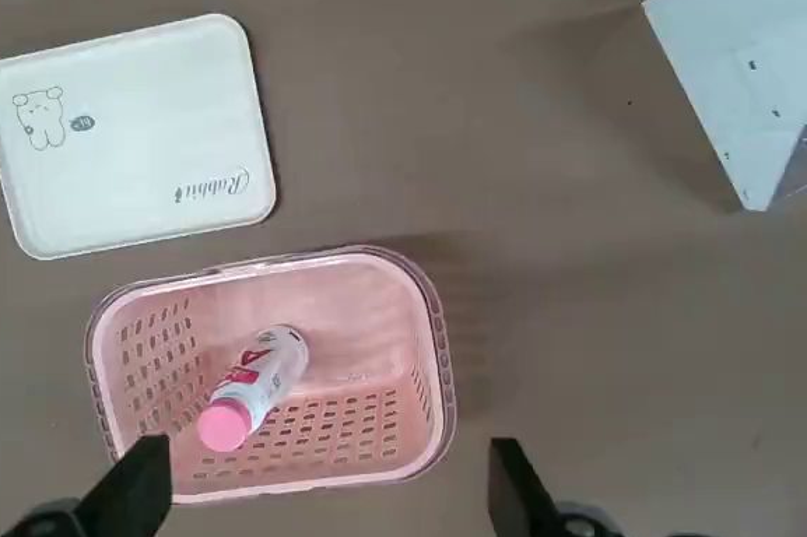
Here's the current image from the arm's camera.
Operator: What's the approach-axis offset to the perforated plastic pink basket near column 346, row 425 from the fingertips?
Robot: Moving straight along its axis, the tool tip reaches the level of the perforated plastic pink basket near column 346, row 425 after 37.0 cm.
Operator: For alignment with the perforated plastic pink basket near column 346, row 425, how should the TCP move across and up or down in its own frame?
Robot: To center the perforated plastic pink basket near column 346, row 425 on the tool axis, the gripper moves 1.4 cm left and 15.4 cm down.
